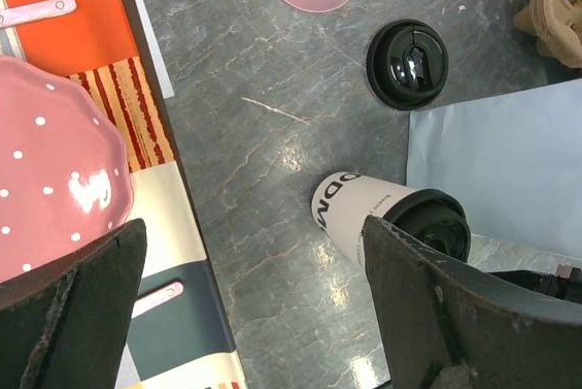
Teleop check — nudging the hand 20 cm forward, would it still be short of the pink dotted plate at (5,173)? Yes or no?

no

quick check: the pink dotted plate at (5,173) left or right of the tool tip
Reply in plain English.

The pink dotted plate at (5,173)? left.

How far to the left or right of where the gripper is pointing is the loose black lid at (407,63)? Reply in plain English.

From here, 14.6 cm right.

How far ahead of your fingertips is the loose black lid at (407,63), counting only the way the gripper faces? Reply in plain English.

Close to 24.9 cm.

